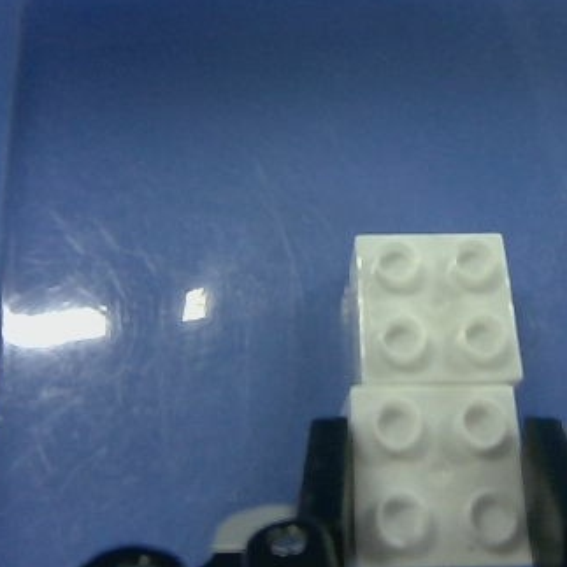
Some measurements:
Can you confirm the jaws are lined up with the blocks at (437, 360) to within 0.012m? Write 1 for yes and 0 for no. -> 0
